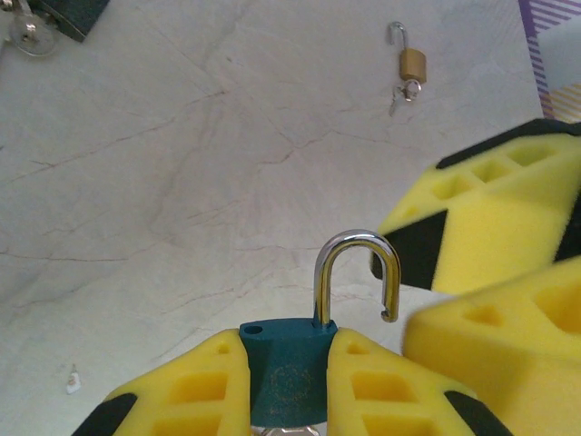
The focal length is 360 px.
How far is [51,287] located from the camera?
148 millimetres

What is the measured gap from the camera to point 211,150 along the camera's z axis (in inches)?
7.71

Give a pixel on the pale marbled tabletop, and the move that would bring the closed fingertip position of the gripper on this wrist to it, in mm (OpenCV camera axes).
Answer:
(182,183), offset (-54, -54, 92)

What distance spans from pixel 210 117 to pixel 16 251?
0.111m

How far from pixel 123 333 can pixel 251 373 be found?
4.60 inches

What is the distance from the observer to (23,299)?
0.142m

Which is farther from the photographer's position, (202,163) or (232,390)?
(202,163)

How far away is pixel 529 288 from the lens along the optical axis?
0.222ft

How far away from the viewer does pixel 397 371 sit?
2.76 inches

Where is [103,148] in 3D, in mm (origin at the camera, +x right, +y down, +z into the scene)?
(-84, -33, 165)

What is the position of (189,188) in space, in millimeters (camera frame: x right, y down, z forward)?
(-50, -16, 186)

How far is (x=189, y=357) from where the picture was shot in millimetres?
76

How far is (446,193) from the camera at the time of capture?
10.8 cm

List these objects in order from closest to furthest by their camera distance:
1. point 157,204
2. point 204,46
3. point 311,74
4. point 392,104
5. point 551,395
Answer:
point 551,395 → point 157,204 → point 204,46 → point 311,74 → point 392,104

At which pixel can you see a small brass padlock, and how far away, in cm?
(411,65), 29.9 cm

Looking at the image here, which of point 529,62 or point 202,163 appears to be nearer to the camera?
point 202,163

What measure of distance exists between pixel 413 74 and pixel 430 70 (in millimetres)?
47

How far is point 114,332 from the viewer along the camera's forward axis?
0.160 meters

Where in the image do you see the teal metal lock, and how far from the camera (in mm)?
[286, 382], 83 mm

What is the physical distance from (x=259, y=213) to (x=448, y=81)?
0.854 ft
